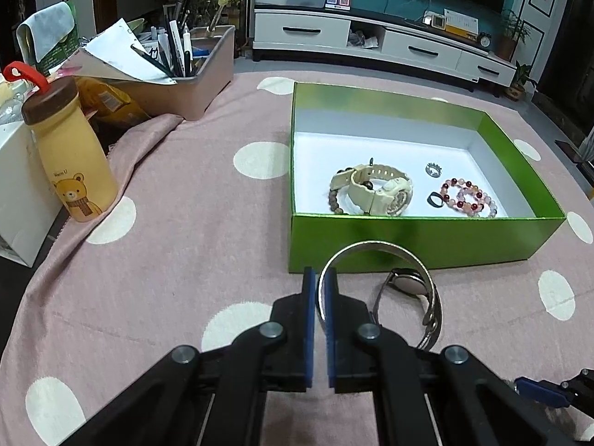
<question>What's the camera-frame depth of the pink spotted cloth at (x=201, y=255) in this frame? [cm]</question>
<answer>22.5 cm from the camera.</answer>
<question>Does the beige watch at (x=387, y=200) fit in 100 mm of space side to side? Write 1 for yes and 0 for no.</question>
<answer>1</answer>
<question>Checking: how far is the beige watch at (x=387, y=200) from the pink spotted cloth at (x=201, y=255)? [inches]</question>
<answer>roughly 6.7 in</answer>
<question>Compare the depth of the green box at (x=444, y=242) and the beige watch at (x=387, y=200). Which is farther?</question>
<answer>Probably the beige watch.</answer>
